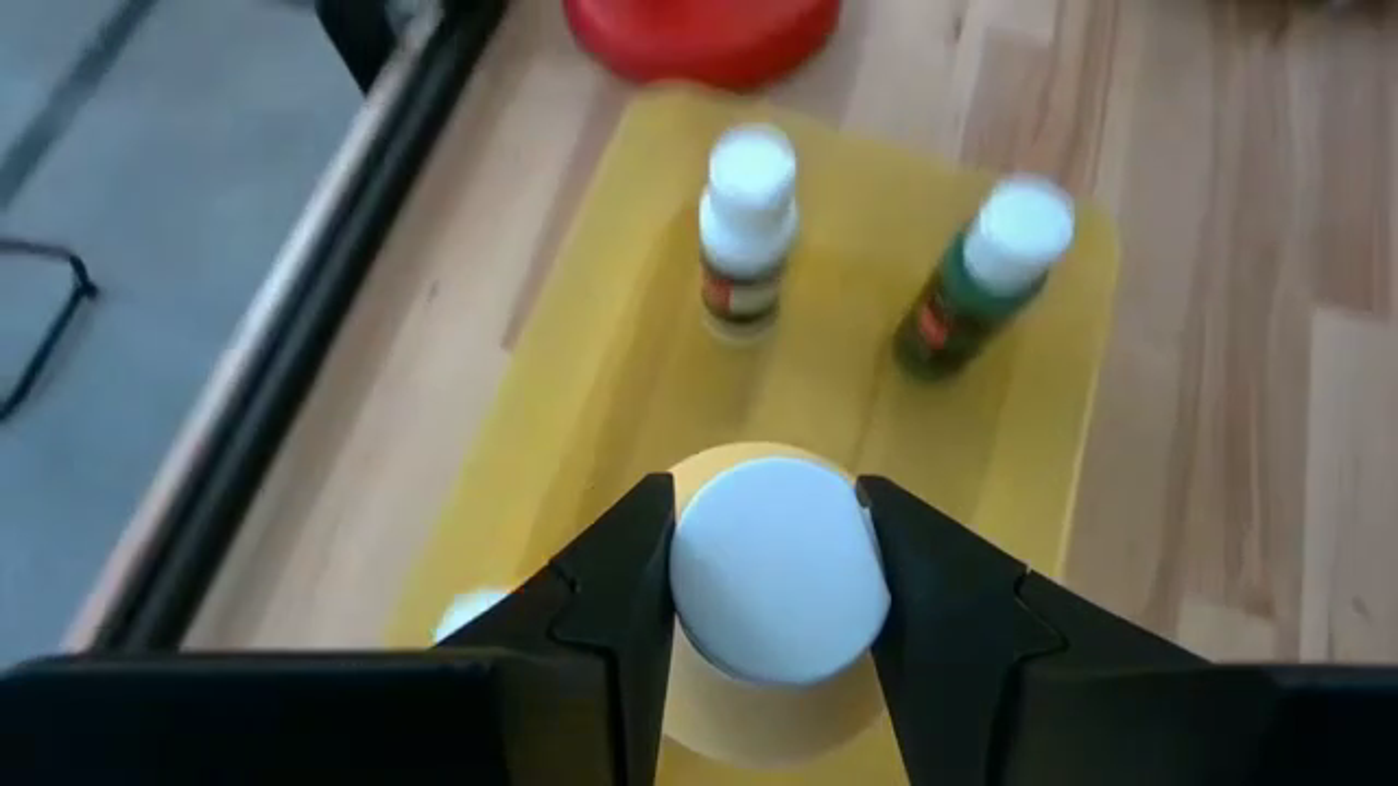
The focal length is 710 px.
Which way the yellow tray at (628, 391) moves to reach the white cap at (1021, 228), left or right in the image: right.
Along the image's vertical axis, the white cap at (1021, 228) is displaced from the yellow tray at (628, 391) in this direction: up.
